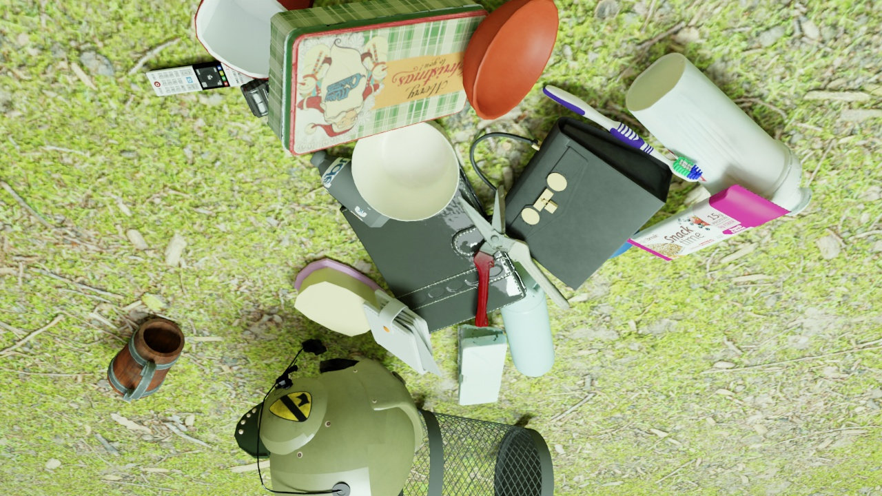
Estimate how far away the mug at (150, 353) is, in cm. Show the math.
Edges: (176, 323), (120, 394)
True size across the view ≈ 13.1 cm
Size in the image = √((176 - 120)² + (394 - 323)²) = 90 px
Focal length ≈ 630 px
Depth = focal length · true size / size in the image = 630 · 13.1 / 90 = 91.7 cm
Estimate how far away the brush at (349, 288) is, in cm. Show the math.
Edges: (296, 274), (429, 340)
True size across the view ≈ 21.1 cm
Size in the image = √((429 - 296)² + (340 - 274)²) = 148 px
Depth = focal length · true size / size in the image = 630 · 21.1 / 148 = 89.8 cm
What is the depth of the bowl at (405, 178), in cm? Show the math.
Edges: (351, 171), (459, 171)
True size across the view ≈ 11.7 cm
Size in the image = 459 - 351 = 108 px
Depth = focal length · true size / size in the image = 630 · 11.7 / 108 = 68.2 cm
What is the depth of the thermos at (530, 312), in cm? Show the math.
Edges: (516, 263), (535, 376)
True size across the view ≈ 16.4 cm
Size in the image = √((535 - 516)² + (376 - 263)²) = 115 px
Depth = focal length · true size / size in the image = 630 · 16.4 / 115 = 89.8 cm
